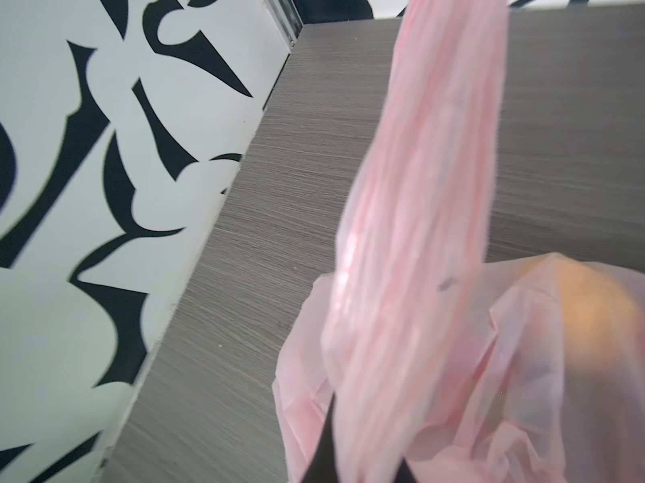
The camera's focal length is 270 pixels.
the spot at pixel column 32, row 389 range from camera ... 0.326 m
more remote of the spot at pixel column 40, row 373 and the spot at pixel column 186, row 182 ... the spot at pixel column 186, row 182
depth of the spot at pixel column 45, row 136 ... 0.292 m
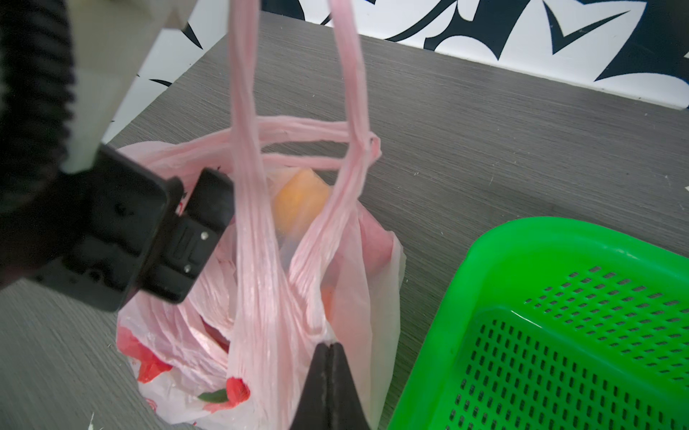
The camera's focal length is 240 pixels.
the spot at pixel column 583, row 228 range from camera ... 0.147 m
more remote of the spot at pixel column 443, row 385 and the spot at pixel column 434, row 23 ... the spot at pixel column 434, row 23
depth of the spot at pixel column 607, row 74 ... 0.324 m
